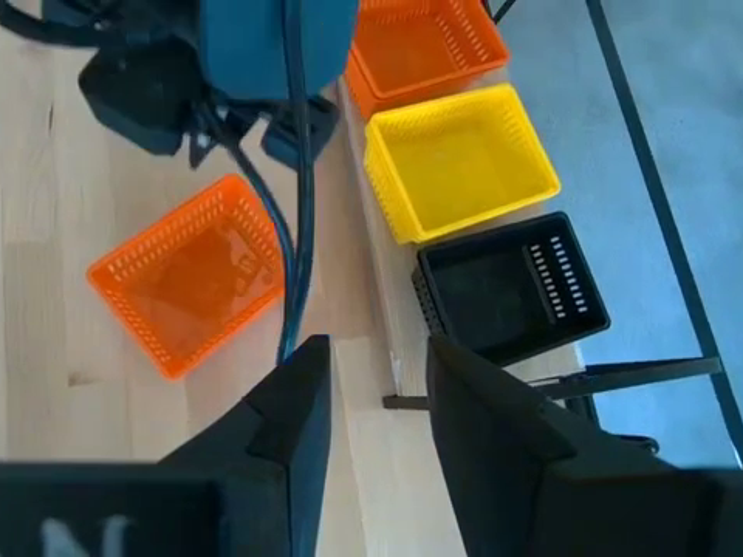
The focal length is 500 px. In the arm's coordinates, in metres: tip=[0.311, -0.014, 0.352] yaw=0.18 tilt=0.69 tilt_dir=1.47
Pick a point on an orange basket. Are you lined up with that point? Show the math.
Orange basket: pixel (191, 279)
Spot straight below the gripper: (244, 413)
Gap right in the picture ≈ -0.055 m
Gap up in the picture ≈ 0.122 m
Picture right, in the arm's axes = (cos(yaw), sin(yaw)) = (cos(0.18), sin(0.18)) = (0.984, 0.179)
Picture up, in the arm's axes = (-sin(yaw), cos(yaw)) = (-0.179, 0.984)
Move = gap right * picture right + gap up * picture up = -0.055 * (0.984, 0.179) + 0.122 * (-0.179, 0.984) = (-0.076, 0.110) m
Target = tip + move = (0.311, -0.014) + (-0.076, 0.110) = (0.235, 0.096) m
Length of the move = sqrt((-0.076)^2 + 0.110^2) = 0.134 m
Lined up (within 0.02 m)? 0.134 >= 0.02, so no
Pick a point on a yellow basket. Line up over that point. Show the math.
Yellow basket: pixel (458, 169)
Spot straight below the gripper: (244, 413)
Gap right in the picture ≈ 0.196 m
Gap up in the picture ≈ 0.235 m
Picture right, in the arm's axes = (cos(yaw), sin(yaw)) = (cos(0.18), sin(0.18)) = (0.984, 0.179)
Picture up, in the arm's axes = (-sin(yaw), cos(yaw)) = (-0.179, 0.984)
Move = gap right * picture right + gap up * picture up = 0.196 * (0.984, 0.179) + 0.235 * (-0.179, 0.984) = (0.151, 0.266) m
Target = tip + move = (0.311, -0.014) + (0.151, 0.266) = (0.462, 0.252) m
Length of the move = sqrt(0.151^2 + 0.266^2) = 0.306 m
Lined up before the move (within 0.02 m)? 0.306 >= 0.02, so no
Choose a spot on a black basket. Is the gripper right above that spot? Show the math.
Black basket: pixel (506, 293)
Spot straight below the gripper: (244, 413)
Gap right in the picture ≈ 0.248 m
Gap up in the picture ≈ 0.116 m
Picture right, in the arm's axes = (cos(yaw), sin(yaw)) = (cos(0.18), sin(0.18)) = (0.984, 0.179)
Picture up, in the arm's axes = (-sin(yaw), cos(yaw)) = (-0.179, 0.984)
Move = gap right * picture right + gap up * picture up = 0.248 * (0.984, 0.179) + 0.116 * (-0.179, 0.984) = (0.223, 0.159) m
Target = tip + move = (0.311, -0.014) + (0.223, 0.159) = (0.534, 0.145) m
Length of the move = sqrt(0.223^2 + 0.159^2) = 0.274 m
Lined up (within 0.02 m)? 0.274 >= 0.02, so no
